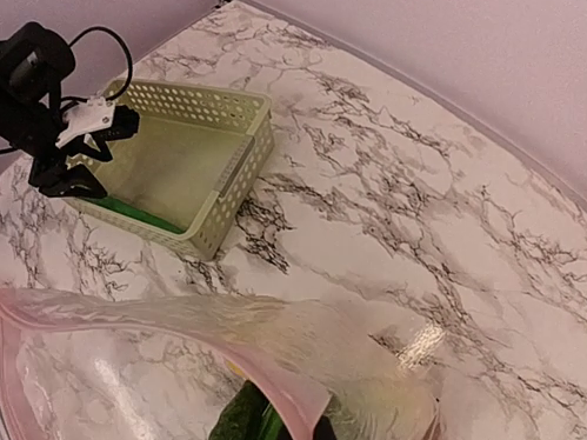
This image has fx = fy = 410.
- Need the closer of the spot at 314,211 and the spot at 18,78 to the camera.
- Between the spot at 18,78 and the spot at 314,211, the nearer to the camera turns out to be the spot at 18,78.
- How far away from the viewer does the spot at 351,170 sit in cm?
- The spot at 351,170 appears at a camera distance of 51.0cm.
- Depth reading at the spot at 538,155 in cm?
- The depth of the spot at 538,155 is 47.2cm.
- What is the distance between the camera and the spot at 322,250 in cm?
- From the viewpoint of this photo, the spot at 322,250 is 46.2cm away.
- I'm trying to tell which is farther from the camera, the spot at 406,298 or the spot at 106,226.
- Between the spot at 406,298 and the spot at 106,226, the greater distance from the camera belongs to the spot at 106,226.
